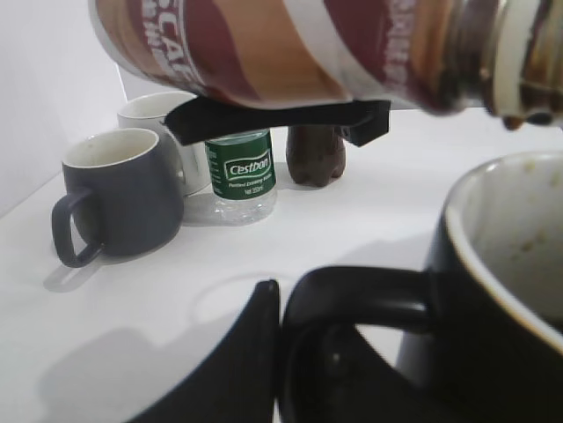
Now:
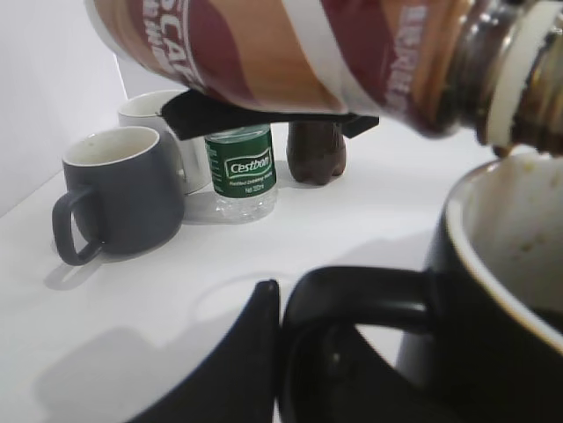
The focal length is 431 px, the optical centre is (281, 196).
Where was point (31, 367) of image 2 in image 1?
[29, 369]
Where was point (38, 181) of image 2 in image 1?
[37, 184]
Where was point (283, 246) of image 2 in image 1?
[283, 247]
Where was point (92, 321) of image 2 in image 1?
[91, 323]
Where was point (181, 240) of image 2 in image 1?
[180, 241]
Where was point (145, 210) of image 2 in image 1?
[144, 211]
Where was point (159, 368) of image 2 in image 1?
[158, 370]
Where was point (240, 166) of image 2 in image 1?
[239, 168]
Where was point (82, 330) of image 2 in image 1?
[81, 332]
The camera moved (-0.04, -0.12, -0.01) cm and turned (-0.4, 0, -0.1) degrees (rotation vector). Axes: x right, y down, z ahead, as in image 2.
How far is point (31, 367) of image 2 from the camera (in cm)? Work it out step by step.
Match in image 1: (29, 369)
Lens distortion: small
With the camera's turn undone = (29, 369) rotated by (0.4, 0, 0.1) degrees = (29, 365)
Disparity in x = 29 - 31 = -2 px, too small to triangulate
Estimated depth: about 27.2 cm
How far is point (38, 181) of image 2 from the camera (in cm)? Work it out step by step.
Match in image 1: (37, 184)
Lens distortion: small
With the camera's turn undone = (37, 184) rotated by (0.4, 0, 0.1) degrees = (37, 181)
Disparity in x = 37 - 38 = -1 px, too small to triangulate
Estimated depth: about 49.3 cm
